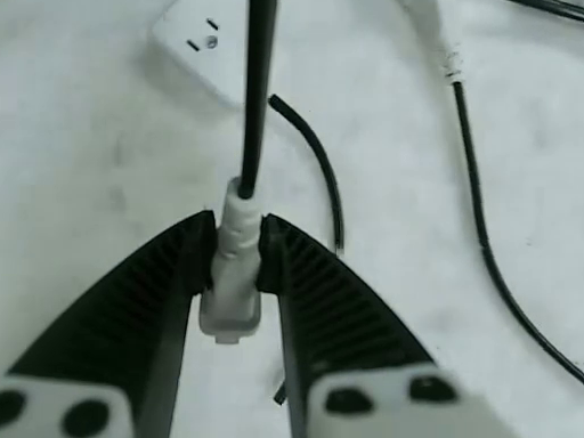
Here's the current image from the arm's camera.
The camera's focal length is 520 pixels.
width of the two-prong plug seen at x=229, y=291 in scene (centimeters)	1.2
camera depth of the two-prong plug seen at x=229, y=291 (centimeters)	13.0
